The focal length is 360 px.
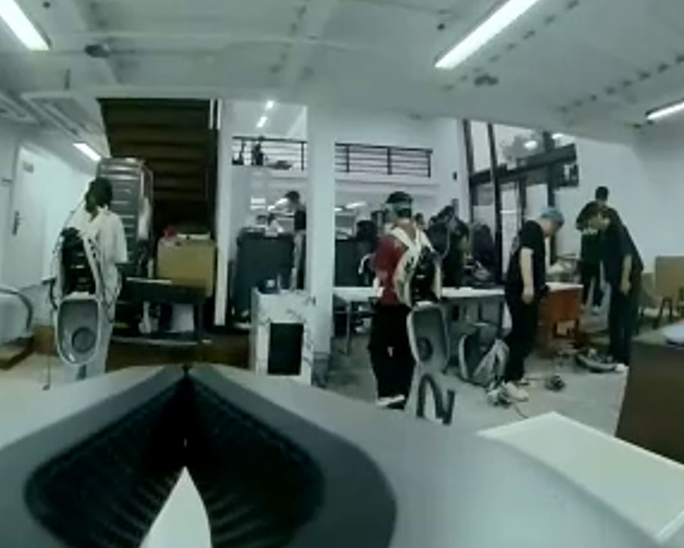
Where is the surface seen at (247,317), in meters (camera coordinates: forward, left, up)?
(3.450, 0.873, -0.432)

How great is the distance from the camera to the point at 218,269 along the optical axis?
129.11 inches

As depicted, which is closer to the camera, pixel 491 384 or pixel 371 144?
pixel 491 384

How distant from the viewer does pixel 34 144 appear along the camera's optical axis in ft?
10.951

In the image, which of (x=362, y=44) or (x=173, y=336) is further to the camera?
(x=173, y=336)

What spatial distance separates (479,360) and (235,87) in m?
3.381

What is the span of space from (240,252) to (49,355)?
81.84 inches

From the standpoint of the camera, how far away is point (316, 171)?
10.822ft

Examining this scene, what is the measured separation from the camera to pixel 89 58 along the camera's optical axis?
2224mm

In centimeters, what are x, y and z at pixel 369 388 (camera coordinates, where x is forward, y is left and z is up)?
(320.2, -25.1, -95.1)

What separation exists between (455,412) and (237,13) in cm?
329.2

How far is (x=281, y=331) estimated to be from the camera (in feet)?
9.315

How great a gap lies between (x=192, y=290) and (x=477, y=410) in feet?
7.585

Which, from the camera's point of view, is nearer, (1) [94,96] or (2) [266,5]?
(2) [266,5]

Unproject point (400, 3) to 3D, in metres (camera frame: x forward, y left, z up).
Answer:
(2.173, -0.546, 1.789)

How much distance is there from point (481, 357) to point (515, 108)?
2.753 metres

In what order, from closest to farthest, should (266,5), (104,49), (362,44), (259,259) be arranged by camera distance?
(104,49)
(266,5)
(362,44)
(259,259)

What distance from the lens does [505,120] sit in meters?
4.108

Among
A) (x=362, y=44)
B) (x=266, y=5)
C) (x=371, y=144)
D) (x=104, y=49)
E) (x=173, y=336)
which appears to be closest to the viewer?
(x=104, y=49)

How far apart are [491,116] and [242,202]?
305.8 cm

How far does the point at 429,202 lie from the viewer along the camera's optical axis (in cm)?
628.6

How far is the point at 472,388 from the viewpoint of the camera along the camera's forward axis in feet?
10.805

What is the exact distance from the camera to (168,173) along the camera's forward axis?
3.960 m
